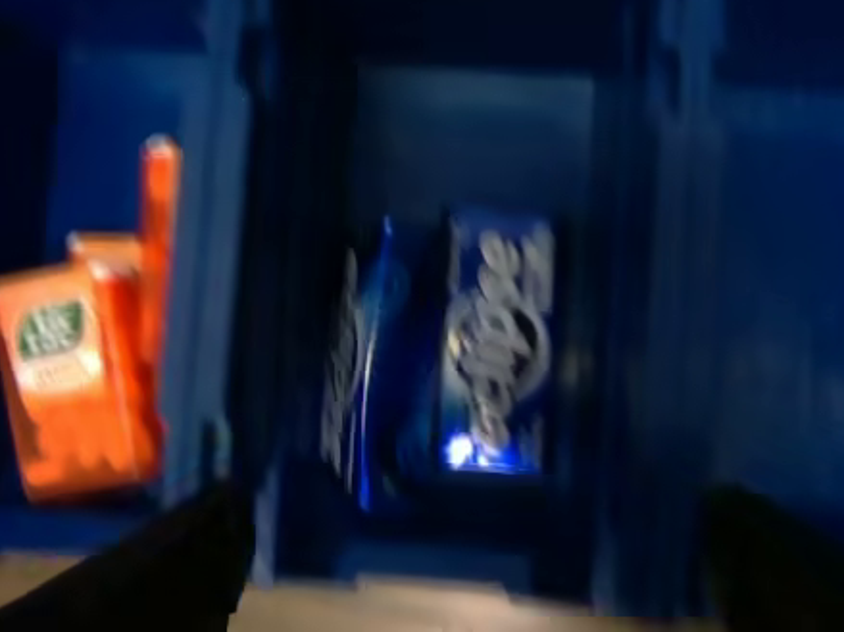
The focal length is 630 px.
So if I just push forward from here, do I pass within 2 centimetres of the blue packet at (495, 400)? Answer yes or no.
No.
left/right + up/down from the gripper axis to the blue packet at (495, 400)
Right by 0.1 centimetres / down by 3.9 centimetres.
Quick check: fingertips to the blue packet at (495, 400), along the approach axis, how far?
~7.1 centimetres.
